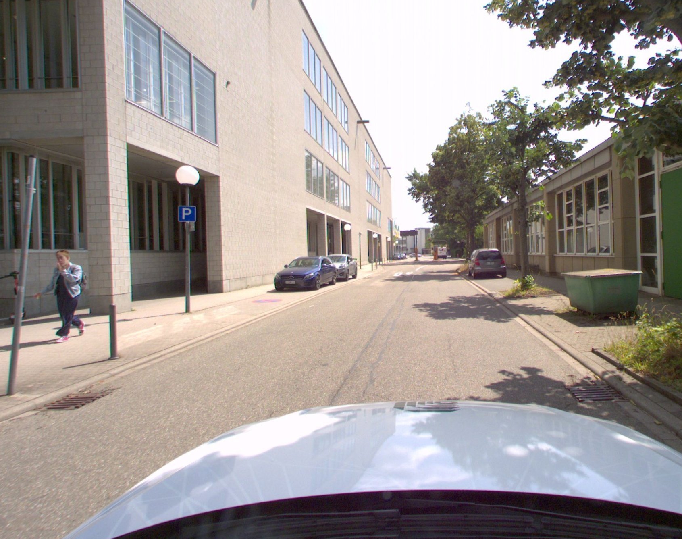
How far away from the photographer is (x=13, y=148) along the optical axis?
12.7 m

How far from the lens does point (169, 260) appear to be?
18.5m

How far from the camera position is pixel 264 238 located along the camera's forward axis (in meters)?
21.2

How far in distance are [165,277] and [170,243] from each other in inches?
74.3

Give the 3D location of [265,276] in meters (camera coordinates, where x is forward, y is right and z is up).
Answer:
(21.25, -3.67, -0.31)

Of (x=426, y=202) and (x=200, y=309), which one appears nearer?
(x=200, y=309)

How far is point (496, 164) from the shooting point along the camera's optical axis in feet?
38.3

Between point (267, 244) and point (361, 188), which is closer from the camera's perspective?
point (267, 244)

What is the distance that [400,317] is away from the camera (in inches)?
348

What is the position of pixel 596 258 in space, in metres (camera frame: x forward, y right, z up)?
(13.34, 9.73, 0.38)

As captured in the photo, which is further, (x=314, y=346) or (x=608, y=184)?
(x=608, y=184)

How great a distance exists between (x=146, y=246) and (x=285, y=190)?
8.72 meters

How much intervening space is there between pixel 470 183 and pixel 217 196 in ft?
50.2

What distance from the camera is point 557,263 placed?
696 inches

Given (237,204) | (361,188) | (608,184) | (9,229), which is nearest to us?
(608,184)

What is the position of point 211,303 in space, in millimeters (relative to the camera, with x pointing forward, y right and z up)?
(14012, -4065, -1079)

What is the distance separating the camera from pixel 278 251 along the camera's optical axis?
23.1 meters

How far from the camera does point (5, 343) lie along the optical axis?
8709 millimetres

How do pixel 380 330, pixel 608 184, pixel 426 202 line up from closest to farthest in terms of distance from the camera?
pixel 380 330
pixel 608 184
pixel 426 202

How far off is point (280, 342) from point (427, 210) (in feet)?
197

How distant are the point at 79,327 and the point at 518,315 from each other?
30.1ft

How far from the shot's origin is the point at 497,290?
13.3 metres

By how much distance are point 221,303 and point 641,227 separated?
539 inches
